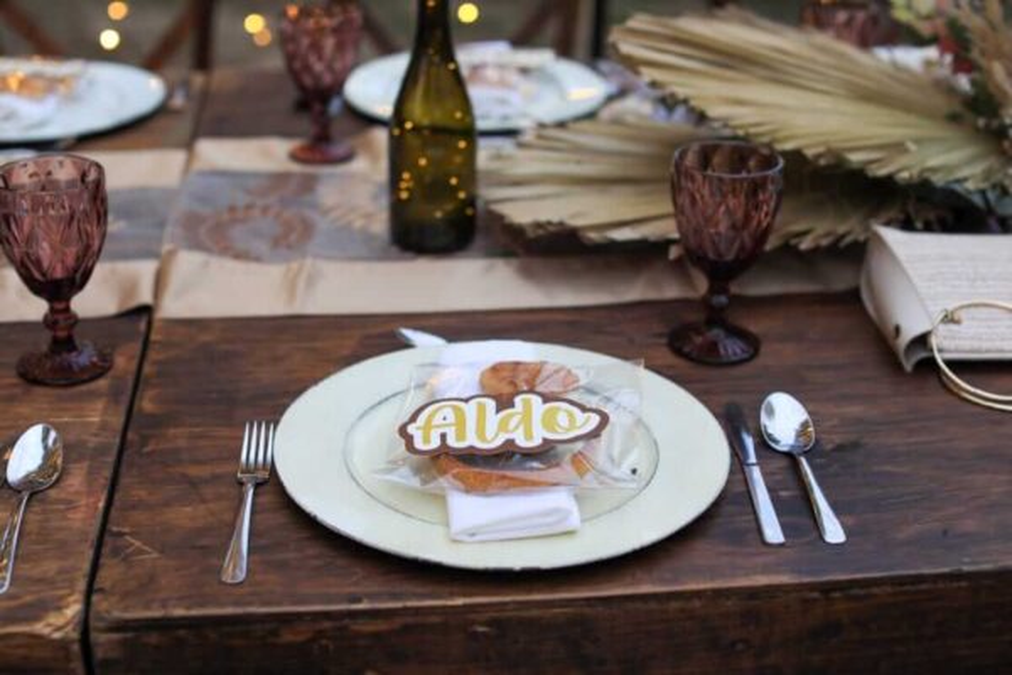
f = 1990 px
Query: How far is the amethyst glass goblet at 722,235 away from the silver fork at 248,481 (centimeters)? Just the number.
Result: 43.1
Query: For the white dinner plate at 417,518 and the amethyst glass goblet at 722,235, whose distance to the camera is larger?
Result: amethyst glass goblet
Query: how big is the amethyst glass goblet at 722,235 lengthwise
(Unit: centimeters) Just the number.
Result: 17.6
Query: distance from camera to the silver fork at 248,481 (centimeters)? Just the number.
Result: 140.1
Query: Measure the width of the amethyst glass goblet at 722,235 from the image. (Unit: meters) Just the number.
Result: 0.070
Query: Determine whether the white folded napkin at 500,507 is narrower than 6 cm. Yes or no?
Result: No
